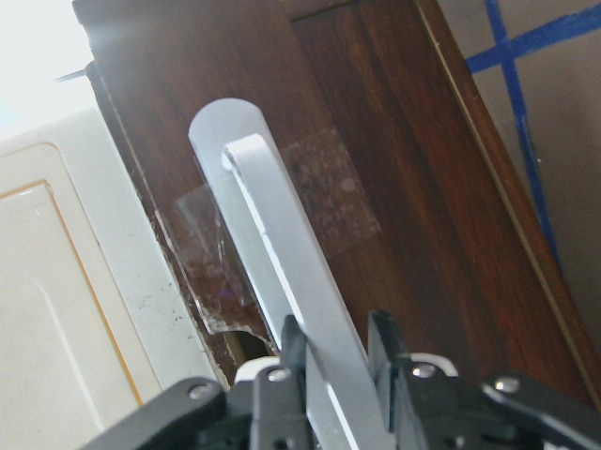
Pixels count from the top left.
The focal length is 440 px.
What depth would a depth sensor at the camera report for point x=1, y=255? 21.7 cm.
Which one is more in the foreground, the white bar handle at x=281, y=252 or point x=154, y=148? The white bar handle at x=281, y=252.
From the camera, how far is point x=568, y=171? 22.9 cm.
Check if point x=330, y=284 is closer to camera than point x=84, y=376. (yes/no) Yes.
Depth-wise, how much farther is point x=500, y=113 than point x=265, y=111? 8.3 cm.
